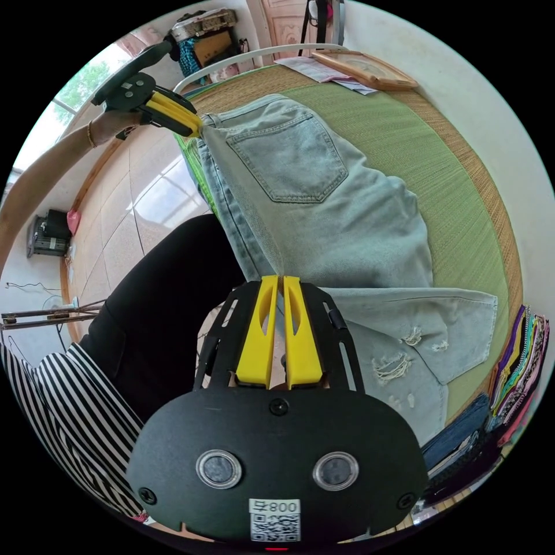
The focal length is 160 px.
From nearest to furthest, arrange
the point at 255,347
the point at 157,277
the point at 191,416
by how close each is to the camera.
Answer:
the point at 191,416, the point at 255,347, the point at 157,277

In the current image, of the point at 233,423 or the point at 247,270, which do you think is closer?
the point at 233,423

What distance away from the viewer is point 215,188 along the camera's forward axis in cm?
30.6

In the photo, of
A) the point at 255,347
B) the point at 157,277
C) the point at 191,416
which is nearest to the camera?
the point at 191,416

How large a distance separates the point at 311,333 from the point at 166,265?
301 mm

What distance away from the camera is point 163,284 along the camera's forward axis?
0.253 metres

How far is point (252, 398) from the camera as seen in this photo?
0.047m

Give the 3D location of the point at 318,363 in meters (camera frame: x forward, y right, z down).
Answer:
(0.064, 0.017, 0.035)

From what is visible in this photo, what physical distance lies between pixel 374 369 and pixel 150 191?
6.407 ft

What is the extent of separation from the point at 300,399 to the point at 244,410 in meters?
0.019

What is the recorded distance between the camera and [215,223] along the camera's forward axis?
0.330m

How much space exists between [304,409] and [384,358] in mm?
364

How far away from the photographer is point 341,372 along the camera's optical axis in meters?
0.061

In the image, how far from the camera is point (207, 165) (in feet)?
1.021

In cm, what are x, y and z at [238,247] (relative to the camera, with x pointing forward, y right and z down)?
(30.2, -7.9, -6.8)

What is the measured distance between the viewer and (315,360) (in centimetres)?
6.6

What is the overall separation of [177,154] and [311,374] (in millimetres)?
1862

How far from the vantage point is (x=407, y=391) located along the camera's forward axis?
28.5 cm

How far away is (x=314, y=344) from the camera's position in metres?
0.072

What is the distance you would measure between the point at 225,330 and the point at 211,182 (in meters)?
0.367

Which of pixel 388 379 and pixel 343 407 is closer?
pixel 343 407

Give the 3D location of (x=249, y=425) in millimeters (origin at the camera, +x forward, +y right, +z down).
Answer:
(39, -10, 45)

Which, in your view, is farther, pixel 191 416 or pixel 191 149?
pixel 191 149
